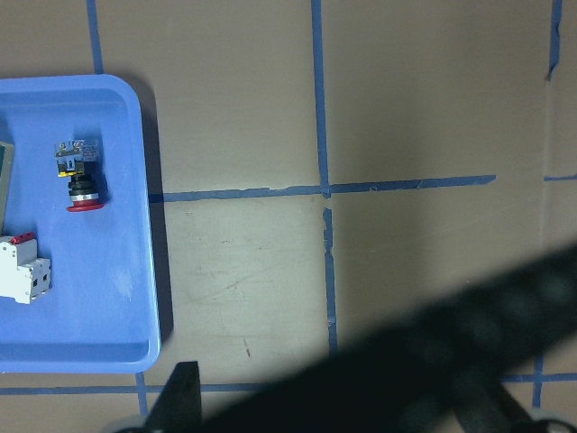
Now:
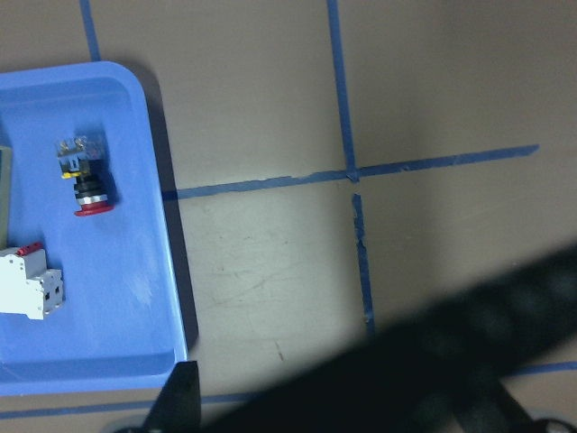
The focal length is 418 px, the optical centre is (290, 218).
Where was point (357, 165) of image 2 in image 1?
[330, 182]
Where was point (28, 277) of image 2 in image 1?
[19, 264]
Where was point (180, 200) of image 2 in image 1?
[166, 203]
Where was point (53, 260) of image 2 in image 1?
[43, 250]
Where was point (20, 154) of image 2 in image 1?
[21, 150]
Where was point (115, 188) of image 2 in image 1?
[107, 189]
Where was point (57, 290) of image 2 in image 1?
[44, 277]
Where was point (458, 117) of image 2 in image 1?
[422, 146]
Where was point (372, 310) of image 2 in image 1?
[335, 315]
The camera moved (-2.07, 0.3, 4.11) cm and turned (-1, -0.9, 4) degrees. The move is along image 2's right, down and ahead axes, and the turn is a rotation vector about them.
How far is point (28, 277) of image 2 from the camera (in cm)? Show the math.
In image 1: (19, 264)
Lens distortion: small
With the camera's turn undone = (19, 264) rotated by (1, 0.9, -4) degrees = (32, 275)
Parallax in x = 32 − 28 = 4 px, too small to triangulate
Depth by eye ≈ 43.0 cm
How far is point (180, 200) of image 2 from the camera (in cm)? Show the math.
In image 1: (166, 203)
Lens distortion: small
With the camera's turn undone = (166, 203) rotated by (1, 0.9, -4) degrees = (172, 204)
Parallax in x = 172 − 180 = -8 px, too small to triangulate
Depth by eye ≈ 44.0 cm
